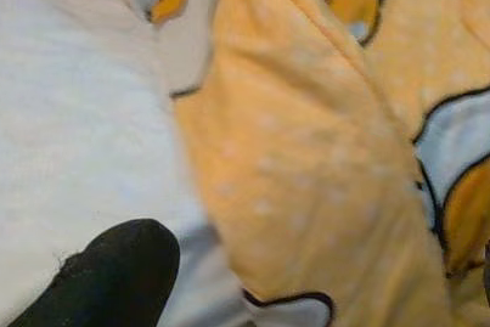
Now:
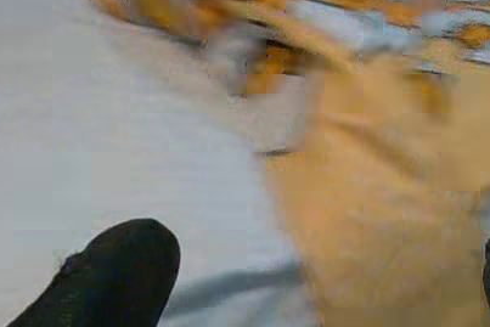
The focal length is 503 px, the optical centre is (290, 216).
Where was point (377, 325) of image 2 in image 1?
[306, 281]
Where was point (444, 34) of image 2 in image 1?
out of view
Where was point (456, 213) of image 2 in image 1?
[385, 145]
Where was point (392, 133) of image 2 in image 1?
[301, 57]
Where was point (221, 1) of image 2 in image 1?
out of view
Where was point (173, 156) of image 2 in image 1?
[71, 108]
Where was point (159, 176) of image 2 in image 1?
[56, 136]
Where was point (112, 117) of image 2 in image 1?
[4, 67]
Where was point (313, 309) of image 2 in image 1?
[234, 271]
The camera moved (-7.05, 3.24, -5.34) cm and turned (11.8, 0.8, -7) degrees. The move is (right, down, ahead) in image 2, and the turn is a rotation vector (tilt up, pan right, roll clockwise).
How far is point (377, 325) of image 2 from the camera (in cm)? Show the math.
Match in image 1: (306, 281)
Lens distortion: small
Corrected for the turn = (306, 281) rotated by (-11.8, -0.8, 7) degrees = (285, 392)
Disparity in x = 285 - 377 = -92 px
Pixels from centre = 285 - 290 = -5 px
Depth = (focal length * move right - pixels from centre * move ahead) / disparity = (503 * (-7.05) - (-5) * (-5.34)) / (-92) = (-3546.15 - 26.7) / (-92) = -3572.85 / (-92) = 38.8 cm
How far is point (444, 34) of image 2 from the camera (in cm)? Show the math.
Match in image 1: out of view, so can't triangulate
Depth by eye: about 69.5 cm
